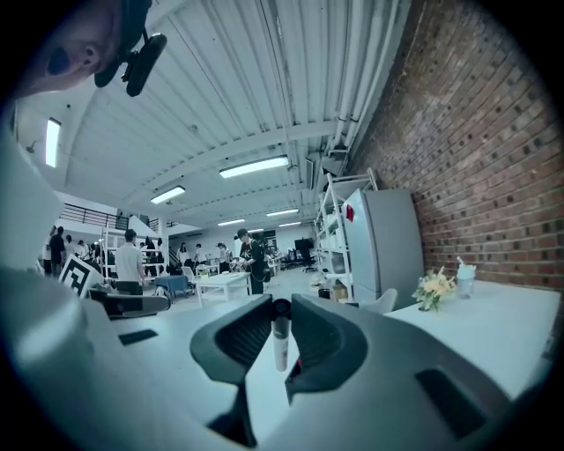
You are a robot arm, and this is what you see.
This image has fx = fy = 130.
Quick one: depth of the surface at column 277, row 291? approximately 3.422m
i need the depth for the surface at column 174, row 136 approximately 1.490m
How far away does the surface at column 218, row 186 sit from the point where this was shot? approximately 3.255m
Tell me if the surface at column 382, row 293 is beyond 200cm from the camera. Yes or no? no
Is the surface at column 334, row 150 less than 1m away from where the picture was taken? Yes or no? no
